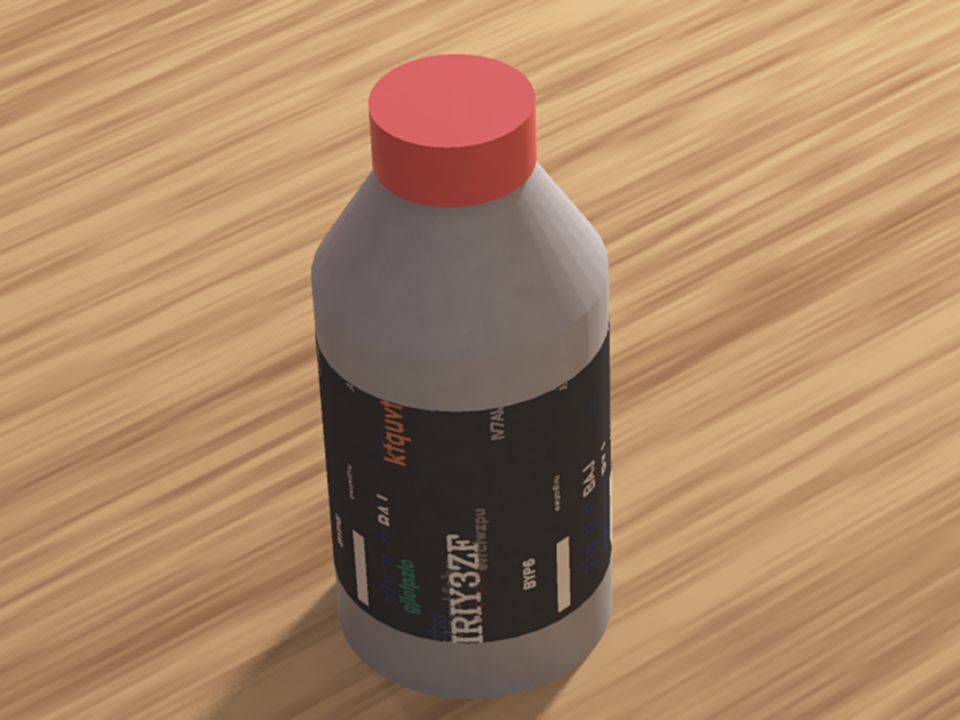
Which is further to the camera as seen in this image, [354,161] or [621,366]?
[354,161]

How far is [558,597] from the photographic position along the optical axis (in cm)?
62.4

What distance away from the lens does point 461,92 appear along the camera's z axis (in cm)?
58.1

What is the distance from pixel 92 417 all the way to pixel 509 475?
0.458ft

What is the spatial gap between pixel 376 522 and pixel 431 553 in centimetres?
1.2

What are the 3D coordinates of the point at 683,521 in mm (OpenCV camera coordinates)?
(42, 34, 673)

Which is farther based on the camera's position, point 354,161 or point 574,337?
point 354,161

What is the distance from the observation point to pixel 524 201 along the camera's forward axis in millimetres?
583

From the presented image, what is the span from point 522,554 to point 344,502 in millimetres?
36

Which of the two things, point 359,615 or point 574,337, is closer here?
point 574,337

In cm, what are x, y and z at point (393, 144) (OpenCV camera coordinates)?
(-1.5, -3.8, 57.2)

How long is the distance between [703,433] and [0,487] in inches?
5.92

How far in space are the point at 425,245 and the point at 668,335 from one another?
152 millimetres

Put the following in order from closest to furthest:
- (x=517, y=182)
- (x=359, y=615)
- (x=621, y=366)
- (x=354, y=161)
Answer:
(x=517, y=182)
(x=359, y=615)
(x=621, y=366)
(x=354, y=161)

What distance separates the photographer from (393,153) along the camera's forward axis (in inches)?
22.58

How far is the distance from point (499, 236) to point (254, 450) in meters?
0.133

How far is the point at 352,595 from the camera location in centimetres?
63.4

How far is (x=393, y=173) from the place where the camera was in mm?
577

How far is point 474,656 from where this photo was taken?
0.626 meters

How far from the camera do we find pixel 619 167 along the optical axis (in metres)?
0.774

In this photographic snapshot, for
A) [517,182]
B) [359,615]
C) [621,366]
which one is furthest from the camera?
[621,366]

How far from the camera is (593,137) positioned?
78.4 cm

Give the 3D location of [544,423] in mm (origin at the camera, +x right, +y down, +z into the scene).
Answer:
(12, 12, 596)
